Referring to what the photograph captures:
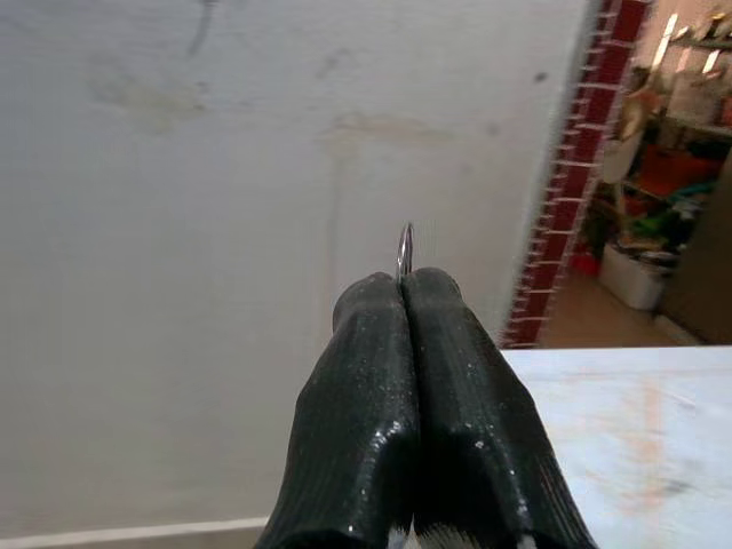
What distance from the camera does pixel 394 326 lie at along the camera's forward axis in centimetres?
7.3

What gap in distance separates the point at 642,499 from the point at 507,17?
53.1 centimetres

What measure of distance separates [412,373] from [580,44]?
65.2 cm

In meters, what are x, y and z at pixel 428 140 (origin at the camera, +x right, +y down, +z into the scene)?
(0.082, -0.173, 0.608)

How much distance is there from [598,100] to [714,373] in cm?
40.1

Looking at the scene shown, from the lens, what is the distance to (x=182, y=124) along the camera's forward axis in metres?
0.54

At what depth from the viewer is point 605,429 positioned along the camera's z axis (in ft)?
0.89

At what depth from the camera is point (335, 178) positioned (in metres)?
0.61

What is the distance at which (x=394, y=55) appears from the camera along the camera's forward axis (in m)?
0.55

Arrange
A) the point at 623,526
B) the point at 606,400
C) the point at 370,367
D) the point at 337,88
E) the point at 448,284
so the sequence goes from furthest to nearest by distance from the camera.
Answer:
the point at 337,88
the point at 606,400
the point at 623,526
the point at 448,284
the point at 370,367

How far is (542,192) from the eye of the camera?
0.66 m

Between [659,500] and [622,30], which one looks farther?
[622,30]

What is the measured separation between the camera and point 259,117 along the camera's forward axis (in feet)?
1.82

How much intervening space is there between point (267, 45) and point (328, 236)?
9.84 inches

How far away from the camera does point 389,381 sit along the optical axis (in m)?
0.06

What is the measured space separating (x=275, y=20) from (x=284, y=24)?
0.035 ft

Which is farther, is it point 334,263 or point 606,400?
point 334,263

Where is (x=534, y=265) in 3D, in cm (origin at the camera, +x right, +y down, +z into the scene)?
(25.3, -0.8, 69.2)

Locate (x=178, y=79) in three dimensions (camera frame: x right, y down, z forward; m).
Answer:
(-0.212, -0.217, 0.518)

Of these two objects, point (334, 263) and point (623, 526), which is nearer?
point (623, 526)

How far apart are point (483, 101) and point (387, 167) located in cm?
15.0

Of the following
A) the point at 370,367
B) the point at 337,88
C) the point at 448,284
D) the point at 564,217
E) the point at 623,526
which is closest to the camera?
the point at 370,367

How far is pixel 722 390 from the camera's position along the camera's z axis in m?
0.32
